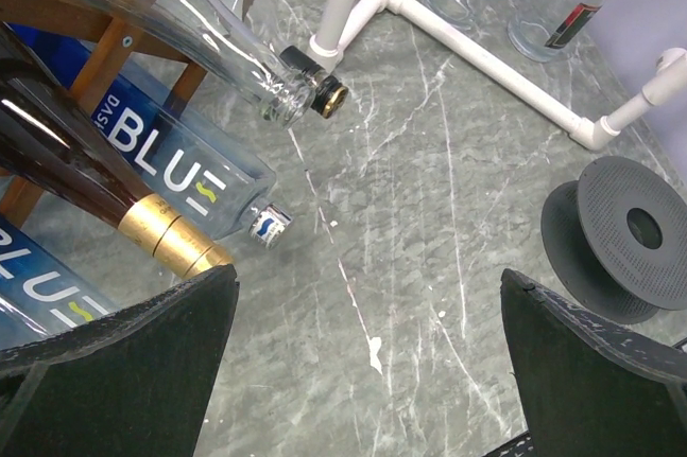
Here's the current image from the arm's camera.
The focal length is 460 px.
**Question:** If a spotlight crossed the photo starting at the right edge, would it light the bottle at column 11, row 116 before or after lighting the centre?
**Answer:** After.

**Question:** Which way should the gripper move sideways to back away from the bottle at column 11, row 116, right or left, from the camera's view?
**Answer:** Right.

**Question:** Which way, left or right, would I slide the gripper in a photo edit to move it toward the silver cap at column 273, row 221?
**Answer:** Left.

